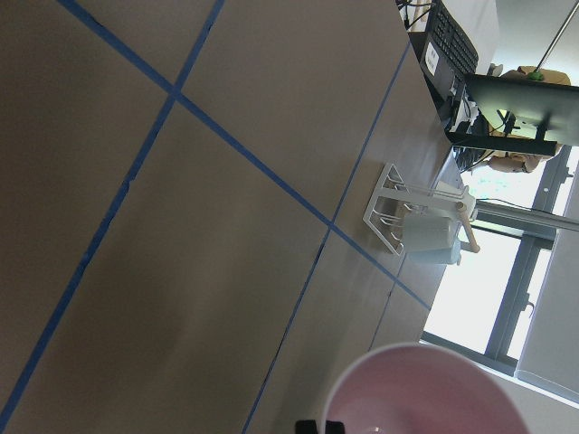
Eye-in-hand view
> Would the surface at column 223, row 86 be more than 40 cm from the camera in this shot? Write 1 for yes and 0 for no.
1
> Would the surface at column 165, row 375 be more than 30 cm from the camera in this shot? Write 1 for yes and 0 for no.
1
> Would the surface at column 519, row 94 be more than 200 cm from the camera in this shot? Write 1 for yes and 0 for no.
0
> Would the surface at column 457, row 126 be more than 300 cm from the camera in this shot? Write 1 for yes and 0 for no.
0
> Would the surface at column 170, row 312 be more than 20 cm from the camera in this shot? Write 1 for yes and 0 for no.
1
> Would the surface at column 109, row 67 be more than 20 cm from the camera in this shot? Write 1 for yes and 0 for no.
1
